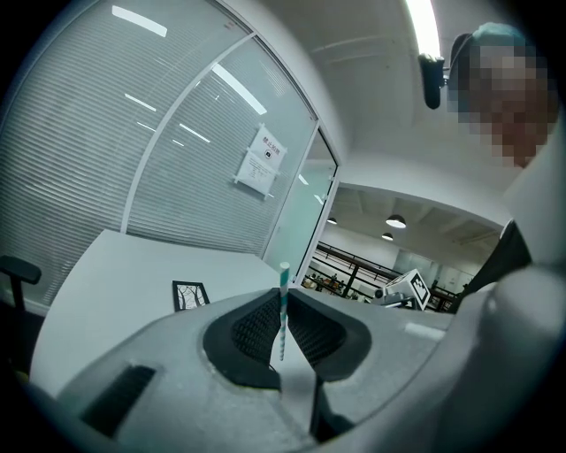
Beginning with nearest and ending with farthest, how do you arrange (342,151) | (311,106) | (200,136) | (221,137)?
1. (200,136)
2. (221,137)
3. (311,106)
4. (342,151)

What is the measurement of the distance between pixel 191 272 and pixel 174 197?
0.431 metres

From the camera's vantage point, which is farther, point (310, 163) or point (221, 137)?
point (310, 163)

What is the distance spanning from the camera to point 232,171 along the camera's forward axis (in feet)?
2.703

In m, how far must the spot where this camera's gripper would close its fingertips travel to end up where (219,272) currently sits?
0.611

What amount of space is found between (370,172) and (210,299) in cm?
246.6

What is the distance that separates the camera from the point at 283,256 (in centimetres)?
163.1

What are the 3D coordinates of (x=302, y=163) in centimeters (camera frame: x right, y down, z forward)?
(19.0, -63.2, 128.1)

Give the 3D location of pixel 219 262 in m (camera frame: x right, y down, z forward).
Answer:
(-0.363, 0.214, 0.703)

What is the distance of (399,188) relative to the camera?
1536 mm

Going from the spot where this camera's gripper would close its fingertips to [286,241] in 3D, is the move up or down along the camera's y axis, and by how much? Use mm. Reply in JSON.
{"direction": "down", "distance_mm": 151}

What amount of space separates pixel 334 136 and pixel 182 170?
187.8cm

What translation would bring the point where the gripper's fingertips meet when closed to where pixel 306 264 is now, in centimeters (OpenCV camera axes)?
(35.6, 58.0, 192.6)

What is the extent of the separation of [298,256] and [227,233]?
1.228 metres

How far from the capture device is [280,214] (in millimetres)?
1273

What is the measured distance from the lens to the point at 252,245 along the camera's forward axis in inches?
45.65

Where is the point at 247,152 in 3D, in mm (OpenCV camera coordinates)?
(-253, -507, 849)

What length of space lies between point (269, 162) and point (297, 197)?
592mm

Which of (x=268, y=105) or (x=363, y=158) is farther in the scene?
(x=363, y=158)

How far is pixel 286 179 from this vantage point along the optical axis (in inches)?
47.69

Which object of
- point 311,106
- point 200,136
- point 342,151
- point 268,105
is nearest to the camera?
point 200,136

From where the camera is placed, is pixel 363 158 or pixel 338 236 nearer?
pixel 363 158

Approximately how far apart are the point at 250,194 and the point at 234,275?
60.8 cm

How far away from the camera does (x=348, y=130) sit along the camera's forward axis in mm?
1903

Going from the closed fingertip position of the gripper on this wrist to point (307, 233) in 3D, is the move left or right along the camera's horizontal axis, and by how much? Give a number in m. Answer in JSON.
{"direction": "right", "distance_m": 0.338}

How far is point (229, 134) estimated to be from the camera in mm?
720

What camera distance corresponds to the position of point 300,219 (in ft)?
5.447
